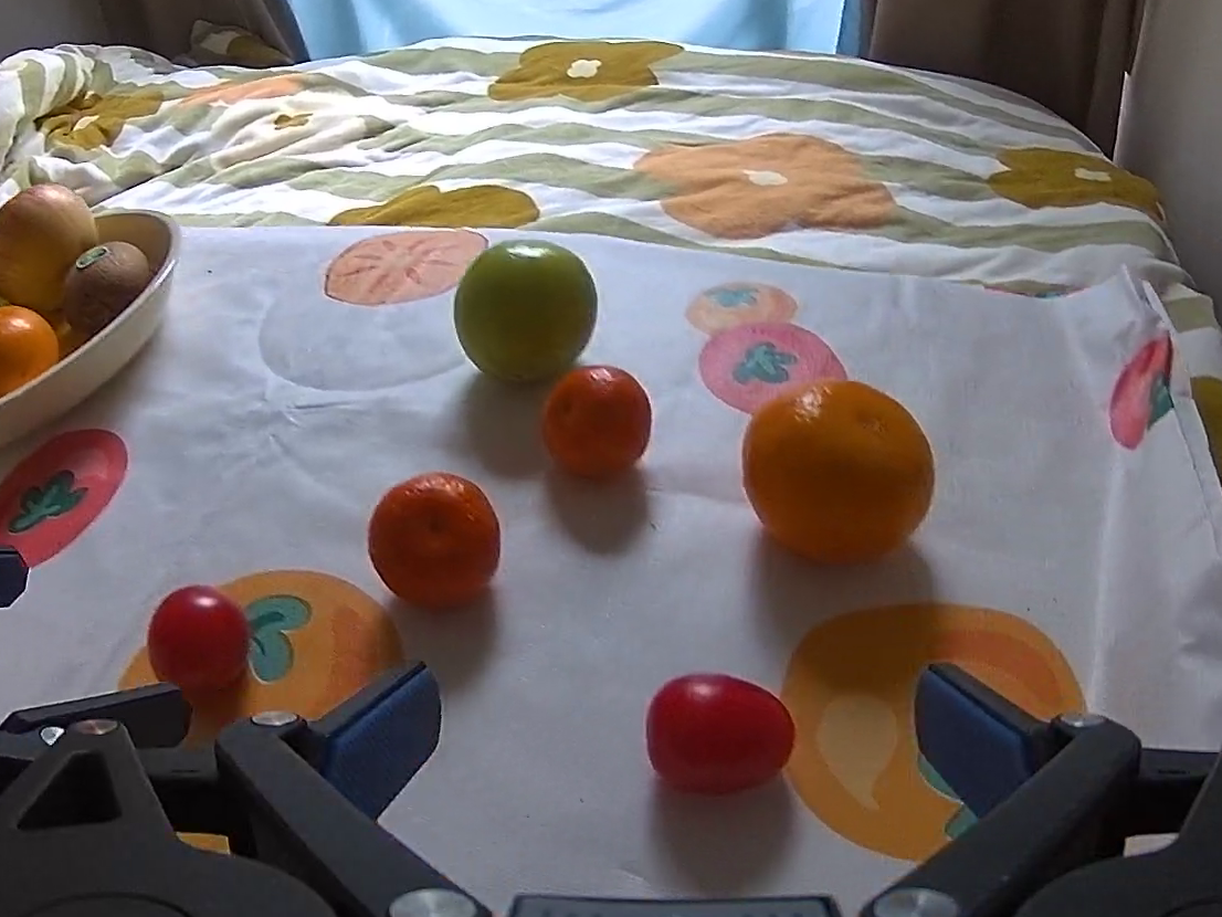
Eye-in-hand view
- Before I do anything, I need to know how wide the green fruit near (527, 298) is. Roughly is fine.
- roughly 2 inches
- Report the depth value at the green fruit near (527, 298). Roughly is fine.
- roughly 11 inches
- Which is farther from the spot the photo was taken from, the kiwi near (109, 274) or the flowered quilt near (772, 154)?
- the flowered quilt
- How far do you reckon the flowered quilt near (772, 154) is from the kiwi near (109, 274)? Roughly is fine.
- roughly 30 inches
